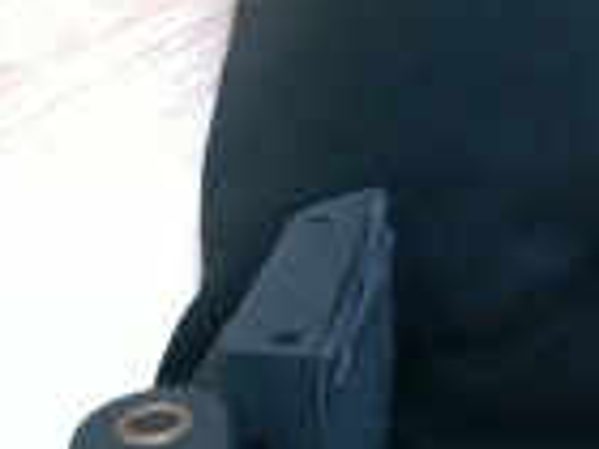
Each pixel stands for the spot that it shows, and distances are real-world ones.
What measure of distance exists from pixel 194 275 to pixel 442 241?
3.8 centimetres

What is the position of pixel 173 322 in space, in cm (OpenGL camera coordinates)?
(-1.7, -1.4, -14.0)

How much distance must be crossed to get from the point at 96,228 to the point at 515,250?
2.47 inches

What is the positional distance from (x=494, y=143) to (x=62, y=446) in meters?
0.074

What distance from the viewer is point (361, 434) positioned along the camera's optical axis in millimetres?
90

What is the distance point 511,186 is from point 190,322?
0.050 metres

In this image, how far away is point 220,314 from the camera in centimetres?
12.9

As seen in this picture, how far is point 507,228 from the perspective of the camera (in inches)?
5.20

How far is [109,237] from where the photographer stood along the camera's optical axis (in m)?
0.147

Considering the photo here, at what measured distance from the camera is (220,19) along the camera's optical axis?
16.6 cm

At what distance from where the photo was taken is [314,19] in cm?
15.0

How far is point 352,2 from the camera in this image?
15.0cm

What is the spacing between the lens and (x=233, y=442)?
7.1 centimetres

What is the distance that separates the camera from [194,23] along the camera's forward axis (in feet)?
0.541

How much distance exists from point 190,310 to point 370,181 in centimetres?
3.1

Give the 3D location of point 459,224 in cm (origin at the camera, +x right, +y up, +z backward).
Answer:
(2.3, 0.0, -13.2)

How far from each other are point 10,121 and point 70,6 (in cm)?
2.3

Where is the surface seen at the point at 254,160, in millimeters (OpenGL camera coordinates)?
(-6, 9, -139)
